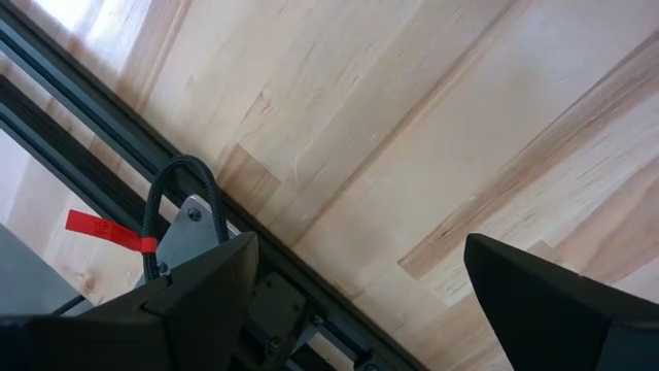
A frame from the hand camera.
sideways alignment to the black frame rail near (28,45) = left 212 millimeters
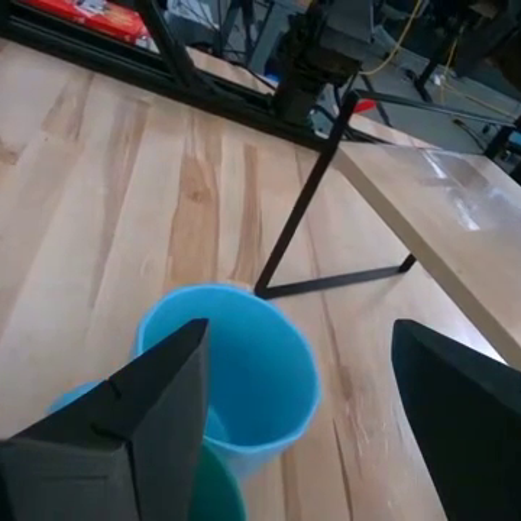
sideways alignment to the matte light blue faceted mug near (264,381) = left 14 millimeters
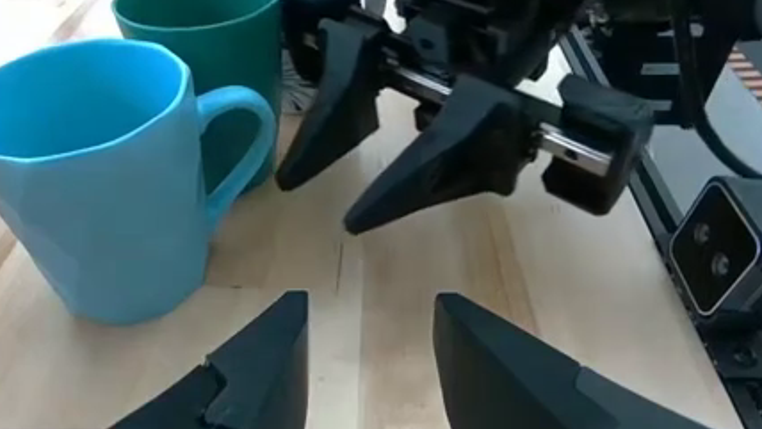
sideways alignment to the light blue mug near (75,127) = left 120 millimeters
